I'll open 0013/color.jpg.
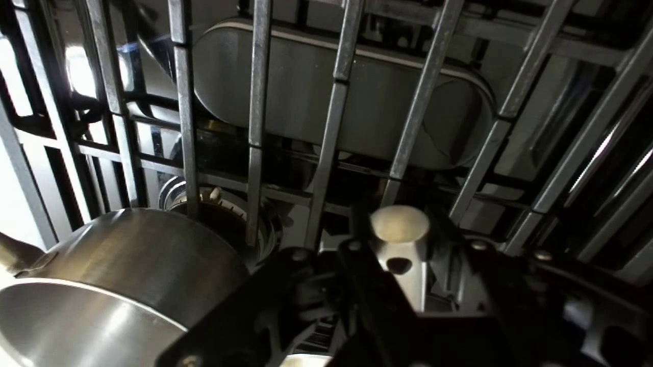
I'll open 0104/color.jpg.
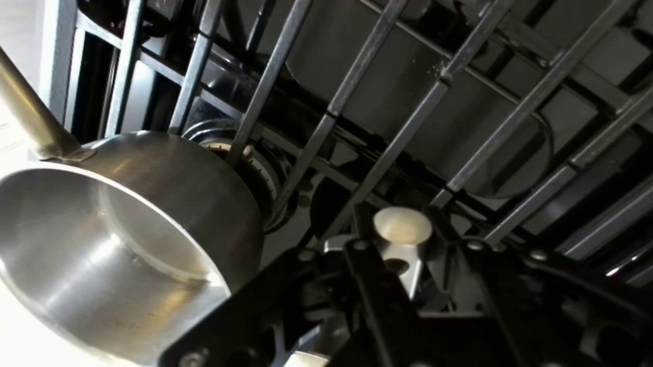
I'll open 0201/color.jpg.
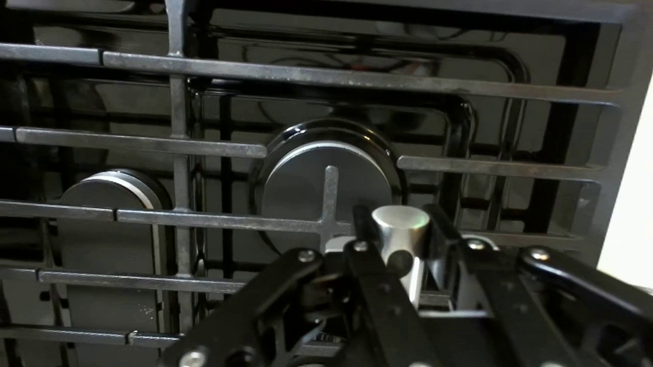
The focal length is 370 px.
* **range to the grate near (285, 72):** 23.5 centimetres
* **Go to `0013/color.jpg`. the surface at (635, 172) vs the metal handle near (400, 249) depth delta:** 11.1 centimetres
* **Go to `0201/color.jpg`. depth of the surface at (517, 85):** 23.6 centimetres
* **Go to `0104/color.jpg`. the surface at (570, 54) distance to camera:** 21.2 centimetres
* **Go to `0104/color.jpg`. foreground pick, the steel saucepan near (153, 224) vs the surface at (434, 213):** the surface at (434, 213)
